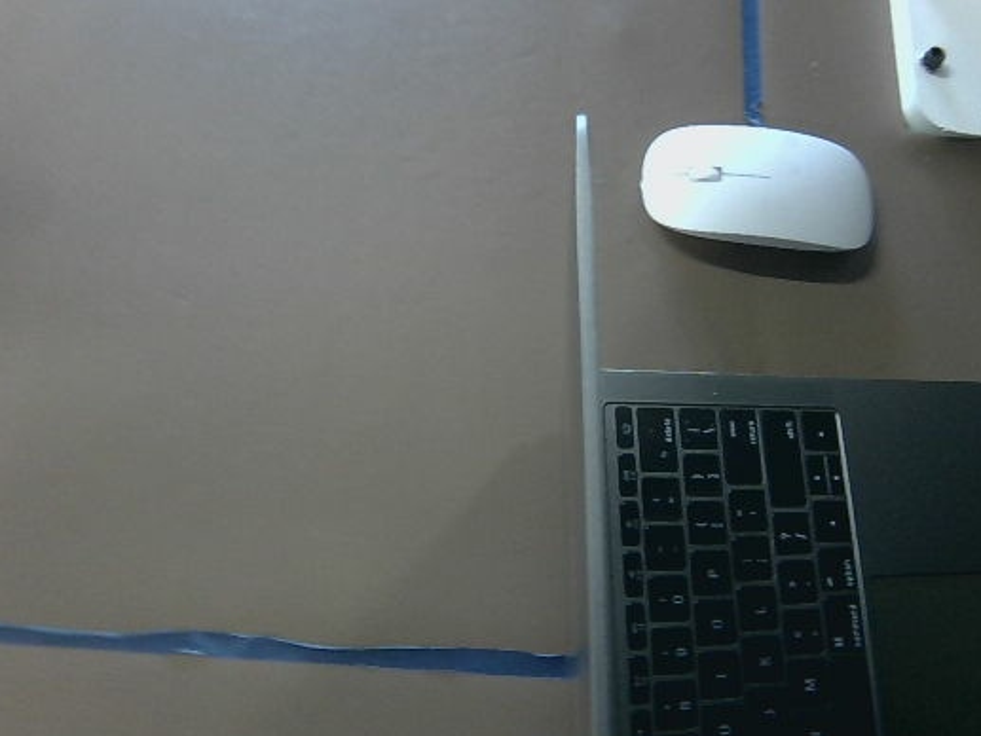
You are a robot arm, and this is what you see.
Q1. length the mouse at (740, 184) please
(in m)
A1. Somewhere around 0.111m.

